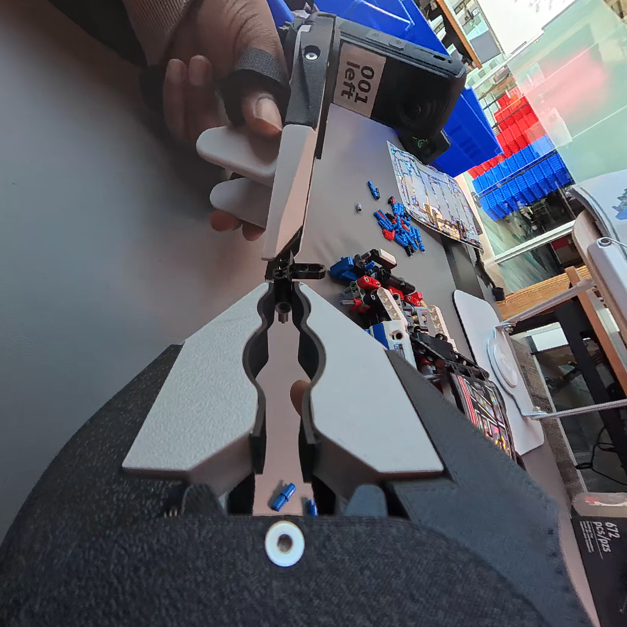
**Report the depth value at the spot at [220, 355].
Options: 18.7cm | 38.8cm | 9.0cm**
9.0cm

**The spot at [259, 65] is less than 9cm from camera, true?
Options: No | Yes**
No

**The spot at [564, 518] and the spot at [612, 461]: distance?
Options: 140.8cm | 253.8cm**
140.8cm

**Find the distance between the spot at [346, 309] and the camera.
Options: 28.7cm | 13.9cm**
28.7cm

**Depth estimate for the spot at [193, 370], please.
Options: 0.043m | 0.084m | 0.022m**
0.084m

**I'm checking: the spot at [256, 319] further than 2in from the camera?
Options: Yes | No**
Yes

